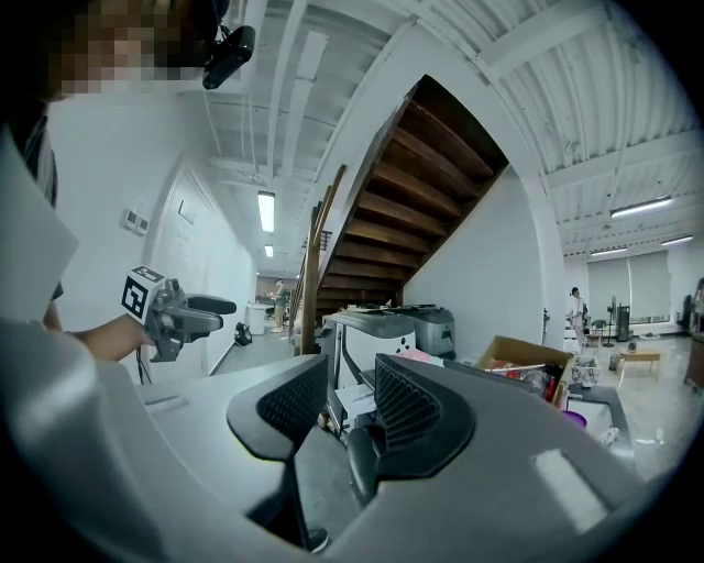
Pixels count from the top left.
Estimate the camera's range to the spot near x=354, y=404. 0.54 metres
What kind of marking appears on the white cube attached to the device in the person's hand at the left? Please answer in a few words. Black-and-white square fiducial markers
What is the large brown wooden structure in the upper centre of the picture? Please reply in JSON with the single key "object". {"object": "staircase"}
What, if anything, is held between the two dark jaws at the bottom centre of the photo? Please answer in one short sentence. The jaws are open and are not holding anything.
